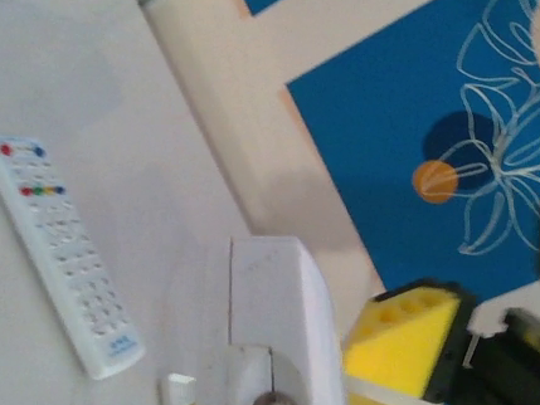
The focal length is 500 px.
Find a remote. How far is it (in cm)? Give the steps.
Pixel: (34, 194)
Opposite edges: (6, 136), (120, 369)
Size in pixels = √((120 - 6)² + (369 - 136)²) = 259 px
True size ≈ 18.0 cm
Distance = focal length · true size / size in pixels = 500 · 18.0 / 259 = 34.7 cm
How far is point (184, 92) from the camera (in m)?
0.76
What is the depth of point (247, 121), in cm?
75.9
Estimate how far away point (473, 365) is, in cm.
25.6
